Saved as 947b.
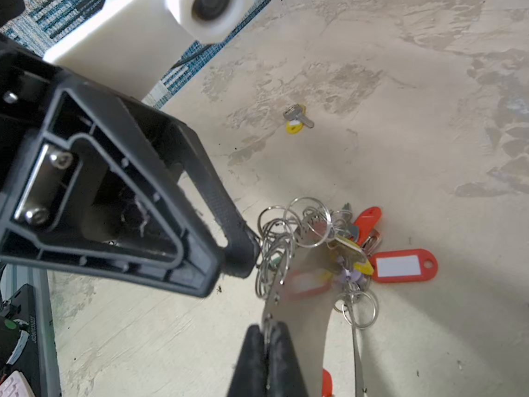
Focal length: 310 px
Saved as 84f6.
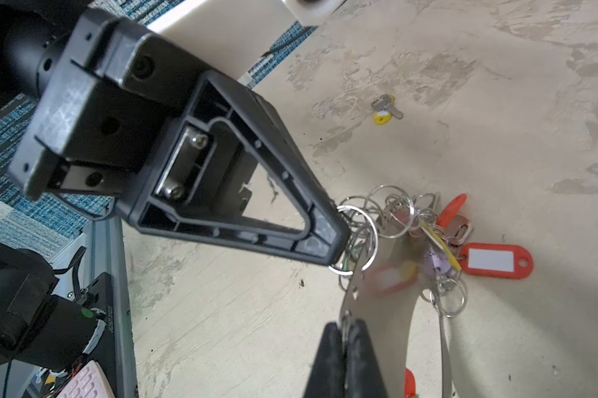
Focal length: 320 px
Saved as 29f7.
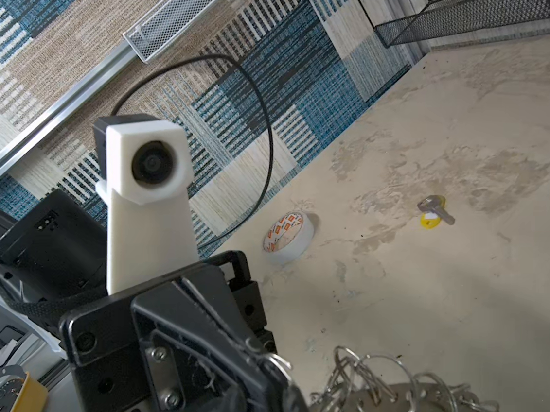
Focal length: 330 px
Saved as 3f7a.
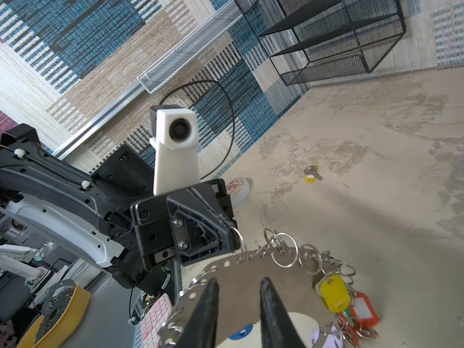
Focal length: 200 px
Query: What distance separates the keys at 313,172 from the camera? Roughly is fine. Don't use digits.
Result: Forty-three centimetres
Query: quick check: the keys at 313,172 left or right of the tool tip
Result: Right
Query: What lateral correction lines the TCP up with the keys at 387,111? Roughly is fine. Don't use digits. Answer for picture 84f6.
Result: Right six centimetres
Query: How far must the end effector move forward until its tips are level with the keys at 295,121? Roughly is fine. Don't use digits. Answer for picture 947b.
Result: Thirty-two centimetres
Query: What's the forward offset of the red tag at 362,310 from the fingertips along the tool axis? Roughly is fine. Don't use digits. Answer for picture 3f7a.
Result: Six centimetres
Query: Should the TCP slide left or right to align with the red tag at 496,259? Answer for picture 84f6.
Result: Right
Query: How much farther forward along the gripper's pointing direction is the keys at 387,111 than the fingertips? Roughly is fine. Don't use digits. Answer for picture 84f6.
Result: Thirty-two centimetres
